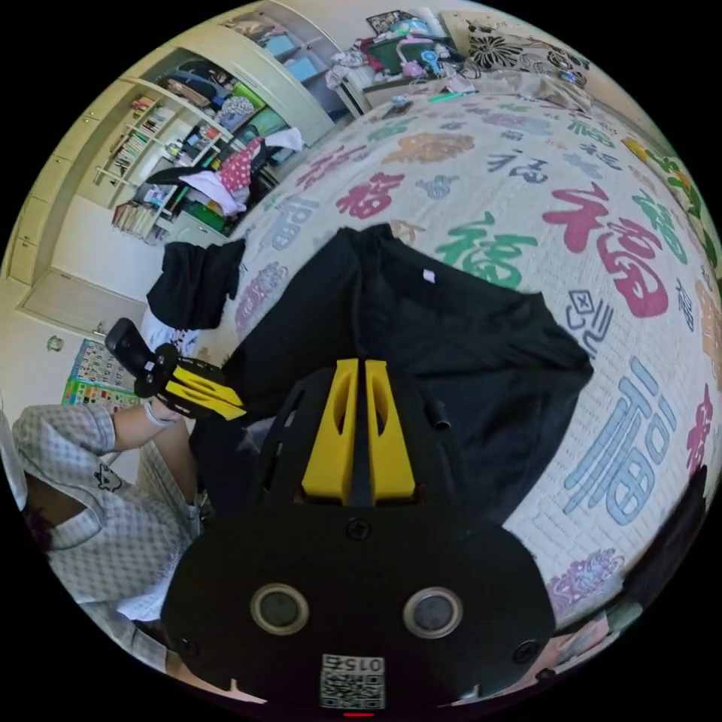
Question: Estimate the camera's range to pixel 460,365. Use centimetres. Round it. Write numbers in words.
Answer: seventeen centimetres

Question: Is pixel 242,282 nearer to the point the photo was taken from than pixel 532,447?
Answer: no

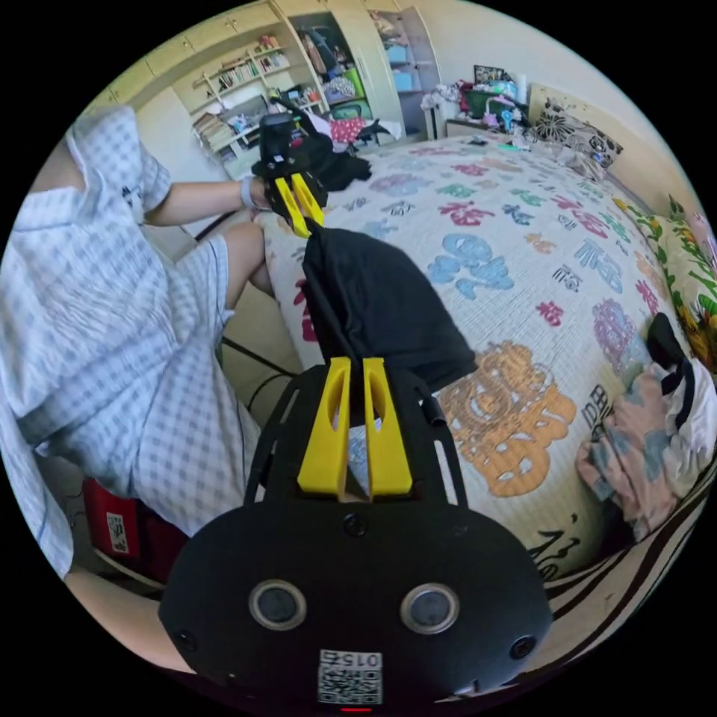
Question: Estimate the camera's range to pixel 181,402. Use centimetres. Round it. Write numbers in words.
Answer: nineteen centimetres

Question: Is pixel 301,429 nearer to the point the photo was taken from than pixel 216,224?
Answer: yes

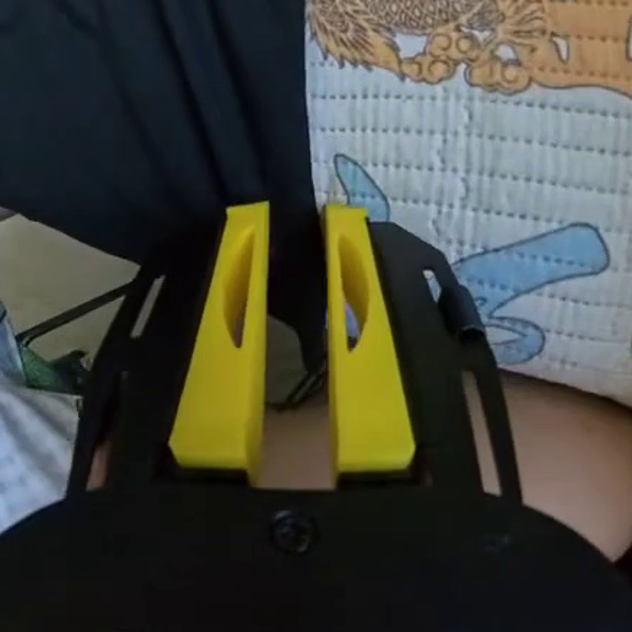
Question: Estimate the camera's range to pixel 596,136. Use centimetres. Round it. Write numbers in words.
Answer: eleven centimetres

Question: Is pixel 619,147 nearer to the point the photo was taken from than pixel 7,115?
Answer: yes

